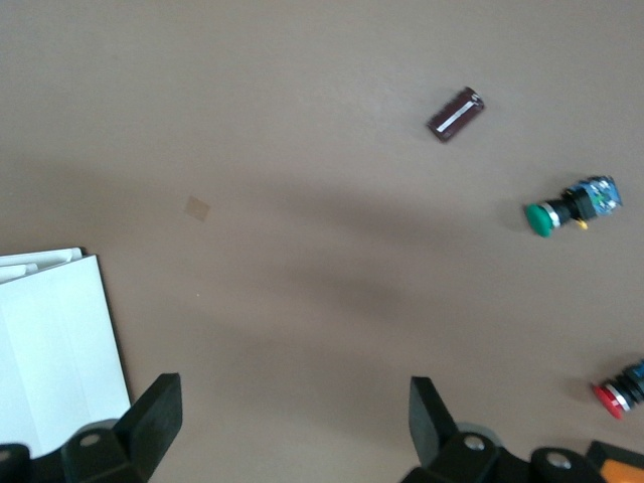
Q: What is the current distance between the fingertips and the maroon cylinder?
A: 0.329 m
